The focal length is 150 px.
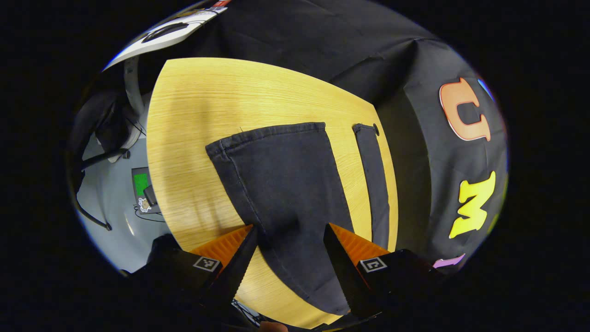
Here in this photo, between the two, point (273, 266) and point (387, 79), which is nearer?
point (273, 266)

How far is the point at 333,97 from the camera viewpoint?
0.27 metres

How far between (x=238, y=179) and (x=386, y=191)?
1.533ft

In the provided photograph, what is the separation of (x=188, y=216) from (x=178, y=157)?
0.05 m

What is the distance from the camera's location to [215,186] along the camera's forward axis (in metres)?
0.11

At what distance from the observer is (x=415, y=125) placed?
1.349 feet

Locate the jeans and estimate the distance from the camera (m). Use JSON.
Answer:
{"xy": [285, 184], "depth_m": 0.155}

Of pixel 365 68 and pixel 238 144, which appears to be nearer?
pixel 238 144

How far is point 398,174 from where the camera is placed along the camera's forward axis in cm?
53.9

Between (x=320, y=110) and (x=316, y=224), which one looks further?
(x=320, y=110)

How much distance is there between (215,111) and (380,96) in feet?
2.25

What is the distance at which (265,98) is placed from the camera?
15.2 cm

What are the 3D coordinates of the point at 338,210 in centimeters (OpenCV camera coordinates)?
(7.0, 7.4, 21.7)

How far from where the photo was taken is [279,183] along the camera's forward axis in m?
0.15

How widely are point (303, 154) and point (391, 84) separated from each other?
625 mm

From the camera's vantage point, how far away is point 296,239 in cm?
15.4

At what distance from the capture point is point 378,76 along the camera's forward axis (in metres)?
0.46

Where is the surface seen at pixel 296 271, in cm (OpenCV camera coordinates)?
(0.3, 14.7, 14.5)
